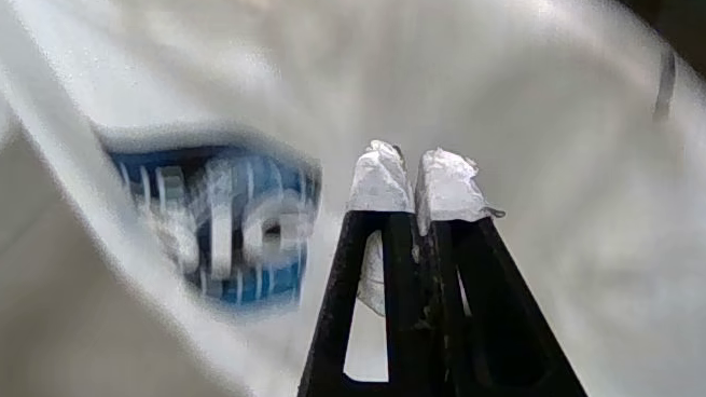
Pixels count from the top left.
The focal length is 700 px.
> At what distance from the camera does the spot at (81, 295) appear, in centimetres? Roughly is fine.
The depth is 103 cm.
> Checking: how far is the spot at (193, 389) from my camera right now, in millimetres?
Depth: 913 mm.
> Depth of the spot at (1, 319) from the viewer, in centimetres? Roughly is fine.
It's about 103 cm away.
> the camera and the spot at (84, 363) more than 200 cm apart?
no
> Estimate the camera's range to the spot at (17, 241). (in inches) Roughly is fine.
The spot at (17, 241) sits about 44 in away.
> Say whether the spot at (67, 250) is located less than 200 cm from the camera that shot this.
yes
